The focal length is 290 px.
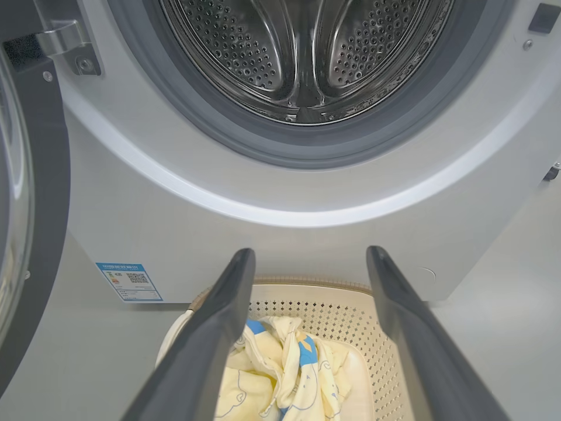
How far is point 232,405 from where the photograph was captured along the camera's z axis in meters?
0.33

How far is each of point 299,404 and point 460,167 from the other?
309mm

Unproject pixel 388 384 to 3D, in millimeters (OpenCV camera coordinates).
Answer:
(136, 220, 351)

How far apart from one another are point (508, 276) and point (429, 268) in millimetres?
291

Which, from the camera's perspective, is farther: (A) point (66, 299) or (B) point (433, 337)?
(A) point (66, 299)

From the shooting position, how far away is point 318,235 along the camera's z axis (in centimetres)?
36.1

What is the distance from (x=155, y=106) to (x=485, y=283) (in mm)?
652

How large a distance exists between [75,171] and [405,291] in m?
0.31

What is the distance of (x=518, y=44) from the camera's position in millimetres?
219

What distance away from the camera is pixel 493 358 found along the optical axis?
0.44 metres

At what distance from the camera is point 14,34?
0.555 feet

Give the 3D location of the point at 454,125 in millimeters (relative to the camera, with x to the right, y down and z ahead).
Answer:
(178, -87, 275)

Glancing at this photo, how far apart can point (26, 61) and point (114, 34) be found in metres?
0.07

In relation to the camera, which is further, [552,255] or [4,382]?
[552,255]

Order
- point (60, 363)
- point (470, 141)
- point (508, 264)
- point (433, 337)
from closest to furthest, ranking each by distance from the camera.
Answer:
point (433, 337)
point (470, 141)
point (60, 363)
point (508, 264)

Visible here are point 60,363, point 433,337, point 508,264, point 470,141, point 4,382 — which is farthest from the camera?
point 508,264

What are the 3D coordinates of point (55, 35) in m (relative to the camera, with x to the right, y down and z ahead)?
(-0.155, -0.120, 0.197)

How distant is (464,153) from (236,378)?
14.25 inches

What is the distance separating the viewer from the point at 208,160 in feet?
0.98

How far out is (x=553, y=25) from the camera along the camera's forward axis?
0.678ft

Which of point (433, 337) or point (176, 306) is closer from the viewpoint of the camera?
point (433, 337)

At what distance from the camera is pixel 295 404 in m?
0.30

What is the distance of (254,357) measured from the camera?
1.101ft
